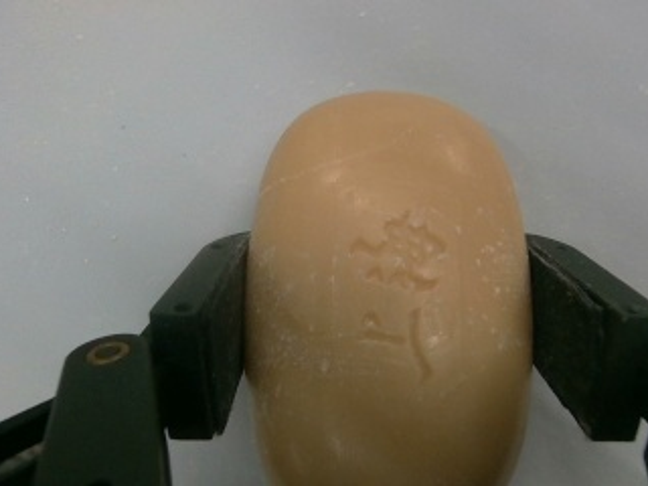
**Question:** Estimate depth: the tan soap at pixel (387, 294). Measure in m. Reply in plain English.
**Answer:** From the lens, the tan soap at pixel (387, 294) is about 0.07 m away.

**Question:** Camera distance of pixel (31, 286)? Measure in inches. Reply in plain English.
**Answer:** The estimated depth of pixel (31, 286) from the camera is 4 in.

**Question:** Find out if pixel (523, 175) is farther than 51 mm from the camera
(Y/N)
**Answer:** Y

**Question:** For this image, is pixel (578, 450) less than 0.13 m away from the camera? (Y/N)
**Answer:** Y

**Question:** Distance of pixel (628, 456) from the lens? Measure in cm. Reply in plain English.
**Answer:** Looking through the camera, pixel (628, 456) is about 8 cm away.

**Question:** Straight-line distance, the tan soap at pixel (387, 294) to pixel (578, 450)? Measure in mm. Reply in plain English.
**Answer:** The real-world distance between the tan soap at pixel (387, 294) and pixel (578, 450) is approximately 65 mm.

